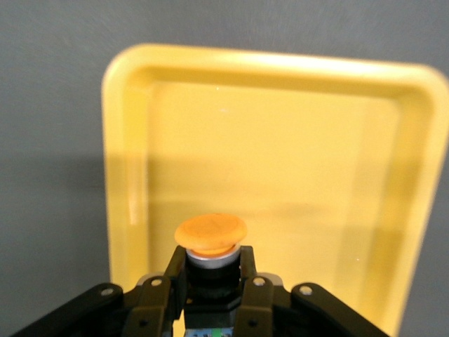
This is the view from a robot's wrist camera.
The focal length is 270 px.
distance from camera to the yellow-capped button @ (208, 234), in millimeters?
140mm
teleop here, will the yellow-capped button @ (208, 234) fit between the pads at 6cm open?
yes
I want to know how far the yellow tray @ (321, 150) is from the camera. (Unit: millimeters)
242mm
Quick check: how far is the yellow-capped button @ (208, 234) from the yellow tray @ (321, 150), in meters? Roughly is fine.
0.15m
